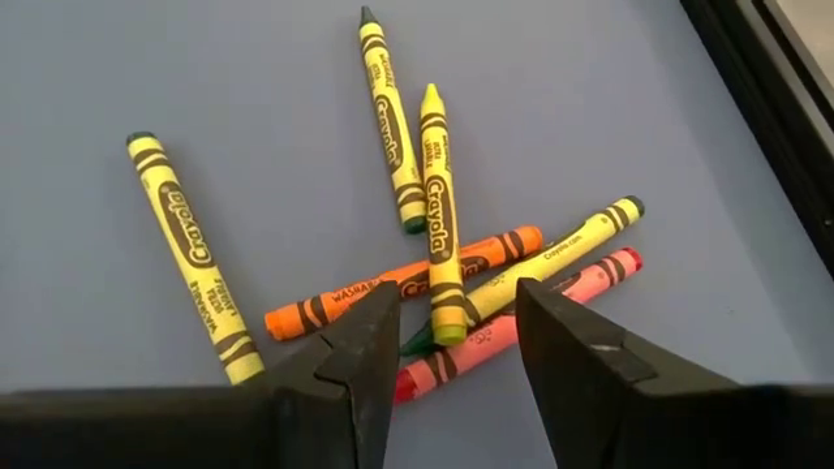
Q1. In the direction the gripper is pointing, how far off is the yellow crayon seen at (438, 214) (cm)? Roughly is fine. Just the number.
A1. 2

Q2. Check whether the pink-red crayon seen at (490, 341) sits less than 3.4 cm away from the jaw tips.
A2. Yes

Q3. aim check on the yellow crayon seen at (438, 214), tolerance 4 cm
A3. Yes

